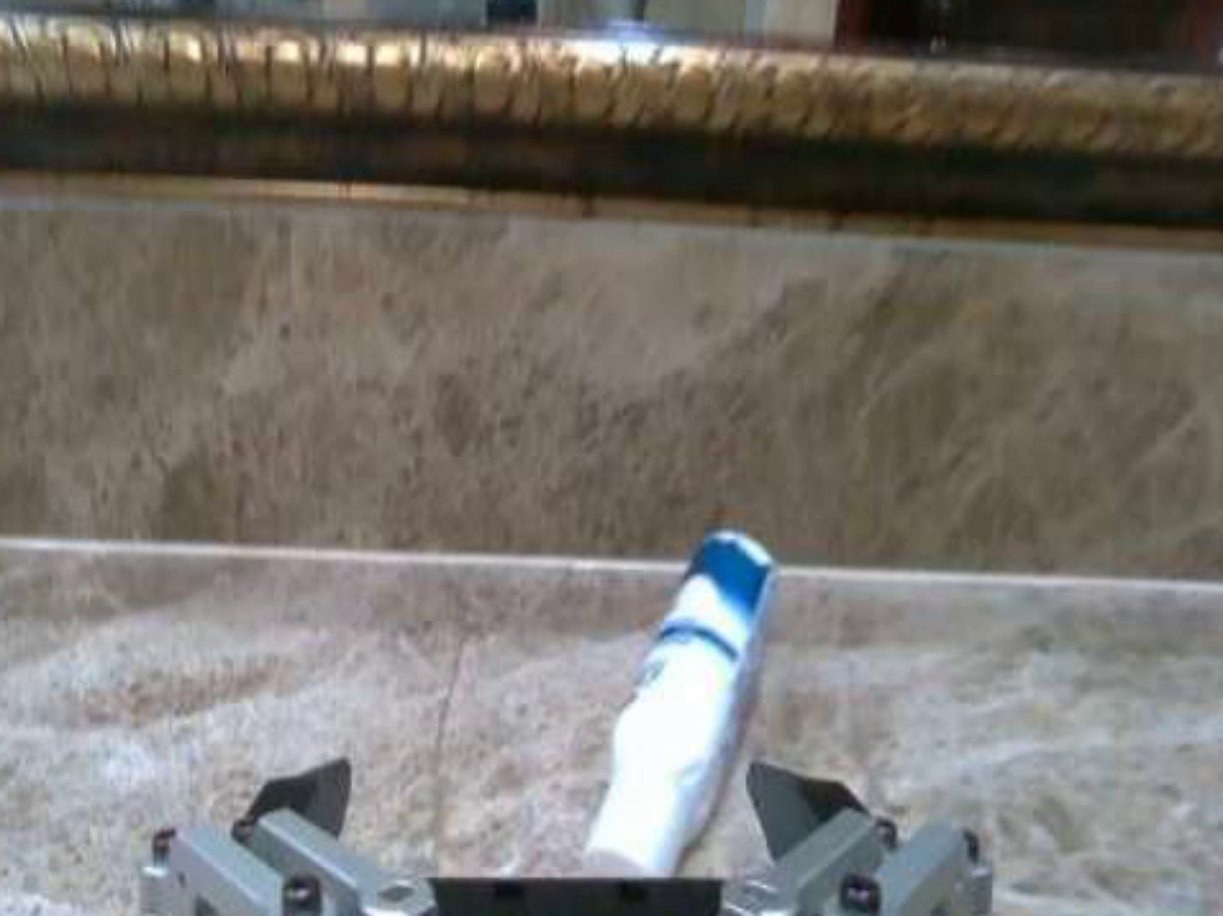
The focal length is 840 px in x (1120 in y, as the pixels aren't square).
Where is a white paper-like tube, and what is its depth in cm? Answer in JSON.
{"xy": [680, 722], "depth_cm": 27.6}
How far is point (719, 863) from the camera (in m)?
0.28
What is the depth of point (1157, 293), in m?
0.36
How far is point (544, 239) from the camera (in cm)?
35.8
